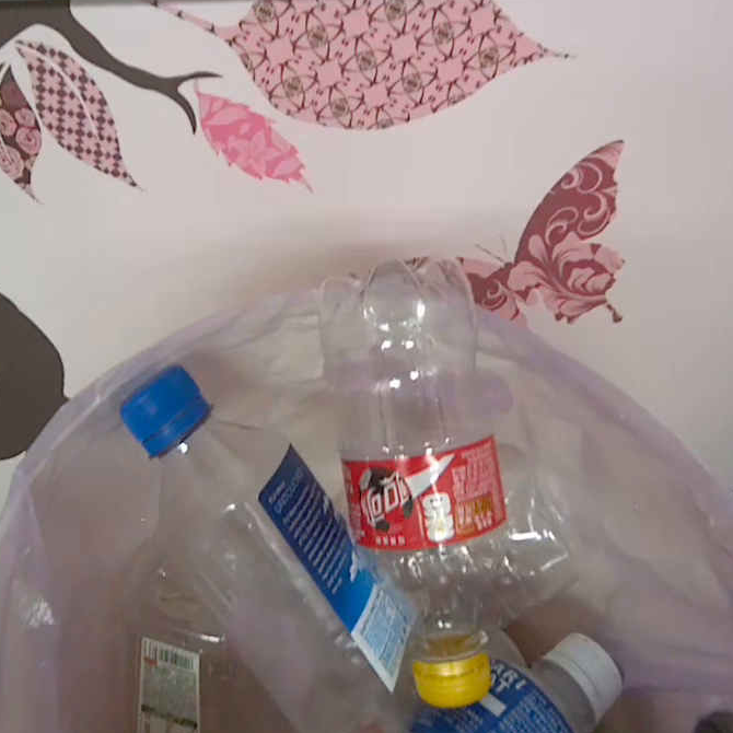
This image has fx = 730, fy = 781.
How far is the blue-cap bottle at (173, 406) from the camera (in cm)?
27.0
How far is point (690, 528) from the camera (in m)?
0.268
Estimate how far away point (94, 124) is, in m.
0.398
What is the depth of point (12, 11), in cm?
35.3
